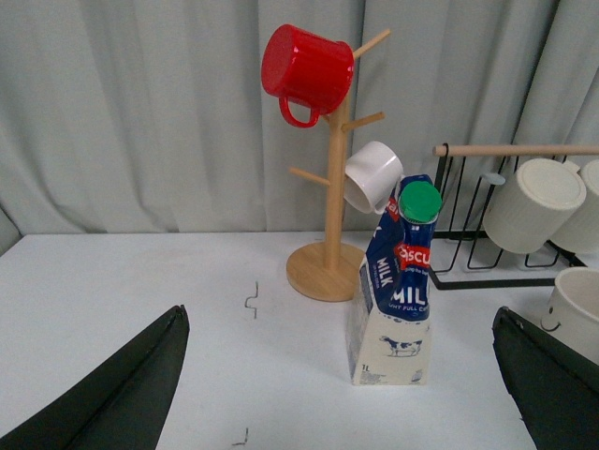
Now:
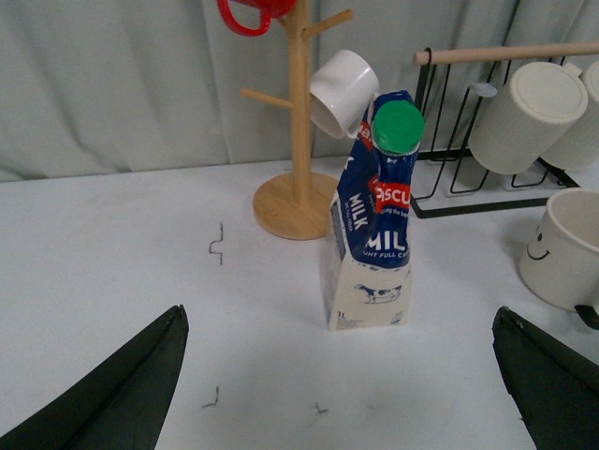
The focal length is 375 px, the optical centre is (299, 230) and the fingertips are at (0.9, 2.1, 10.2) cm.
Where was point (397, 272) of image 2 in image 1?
[418, 325]
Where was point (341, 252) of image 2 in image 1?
[368, 306]
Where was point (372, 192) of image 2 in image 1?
[397, 256]
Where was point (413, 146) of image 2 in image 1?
[432, 217]
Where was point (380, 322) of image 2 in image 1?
[401, 378]
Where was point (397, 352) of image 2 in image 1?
[417, 410]
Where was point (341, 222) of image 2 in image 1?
[369, 281]
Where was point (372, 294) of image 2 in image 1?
[394, 347]
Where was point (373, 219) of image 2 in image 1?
[398, 278]
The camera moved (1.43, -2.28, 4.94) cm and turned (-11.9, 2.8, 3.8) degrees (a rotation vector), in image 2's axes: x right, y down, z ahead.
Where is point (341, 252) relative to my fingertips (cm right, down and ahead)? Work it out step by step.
In image 1: (368, 306)
Lens distortion: small
Corrected for the turn = (368, 306) rotated by (11.9, -2.8, -3.8) degrees = (350, 223)
Disparity in y = 223 − 252 = -29 px
Pixels from centre = 223 − 230 = -7 px
Depth = (focal length × move down − pixels from centre × move ahead) / disparity = (375 × (-2.28) − (-7) × 4.94) / (-29) = (-855 − (-34.58)) / (-29) = -820.42 / (-29) = 28.3 cm
Right of the camera = (x − centre x) × depth / focal length = (341 − 299) × 28.3 / 375 = 3.2 cm
Down from the camera = (y − centre y) × depth / focal length = (252 − 230) × 28.3 / 375 = 1.7 cm
From the fingertips = (right, down, depth) − fingertips = (3.2, 1.7, 28.3) − (0.9, 2.1, 10.2) = (2.3, -0.4, 18.1) cm
Is that point where the fingertips would close? no
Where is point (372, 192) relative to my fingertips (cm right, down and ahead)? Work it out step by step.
In image 1: (397, 256)
Lens distortion: small
Corrected for the turn = (397, 256) rotated by (11.9, -2.8, -3.8) degrees = (377, 172)
Disparity in y = 172 − 192 = -20 px
Pixels from centre = 172 − 230 = -58 px
Depth = (focal length × move down − pixels from centre × move ahead) / disparity = (375 × (-2.28) − (-58) × 4.94) / (-20) = (-855 − (-286.52)) / (-20) = -568.48 / (-20) = 28.4 cm
Right of the camera = (x − centre x) × depth / focal length = (372 − 299) × 28.4 / 375 = 5.5 cm
Down from the camera = (y − centre y) × depth / focal length = (192 − 230) × 28.4 / 375 = -2.9 cm
From the fingertips = (right, down, depth) − fingertips = (5.5, -2.9, 28.4) − (0.9, 2.1, 10.2) = (4.6, -5.0, 18.2) cm
Is that point where the fingertips would close? no
